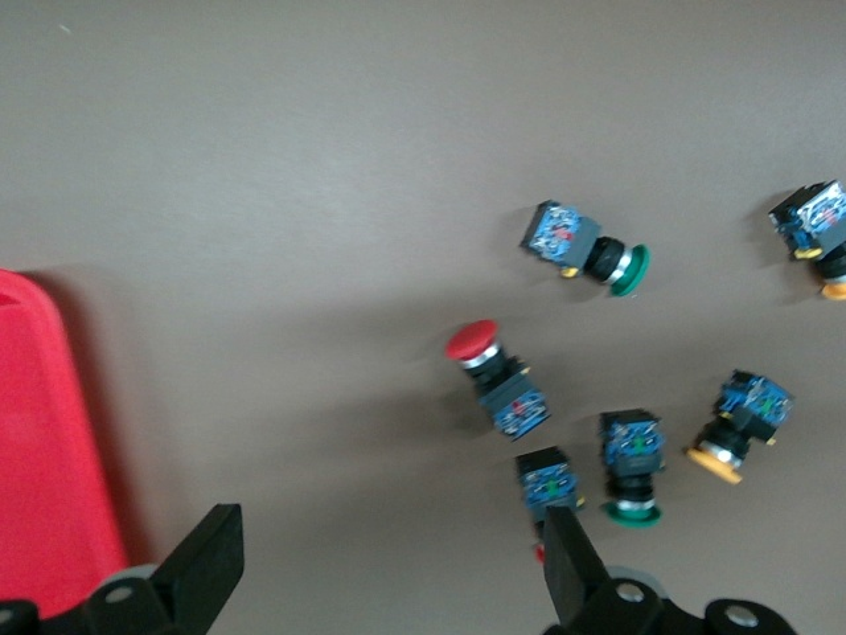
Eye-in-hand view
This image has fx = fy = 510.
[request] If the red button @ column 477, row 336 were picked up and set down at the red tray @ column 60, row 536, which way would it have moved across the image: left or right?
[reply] left
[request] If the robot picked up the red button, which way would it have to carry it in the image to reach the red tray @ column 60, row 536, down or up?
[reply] down
